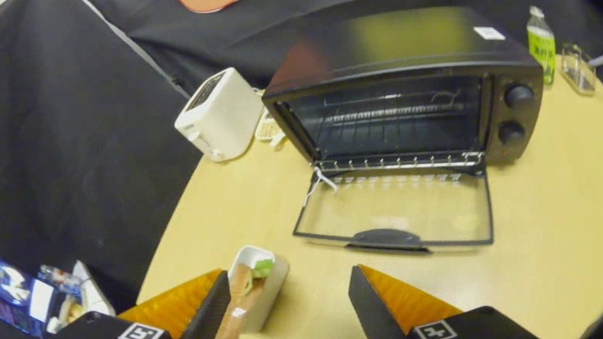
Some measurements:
How far does the point at 264,138 lie from the point of view of this shot? 22.0 in
Need depth of the small white dish @ 276,288 from the camera. 11.9 in
What is the true 3D distance from the small white dish @ 276,288 to the point at 188,288? 9.2 in
For the point at 296,91 and the point at 404,324, whose distance to the camera is larger? The point at 296,91
How far is the point at 264,138 located from the point at 404,324? 20.7 in
What's the straight distance from the point at 131,107 over to the point at 296,91? 31.6 in
So is the point at 253,230 further from the camera than 30 in, would you say? No
